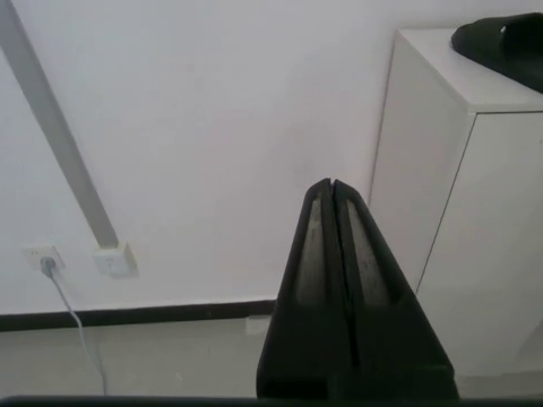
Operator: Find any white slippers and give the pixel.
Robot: Not in this picture.
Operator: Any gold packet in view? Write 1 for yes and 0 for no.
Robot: 0
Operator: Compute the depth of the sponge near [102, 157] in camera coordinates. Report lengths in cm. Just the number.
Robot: Sponge not found.
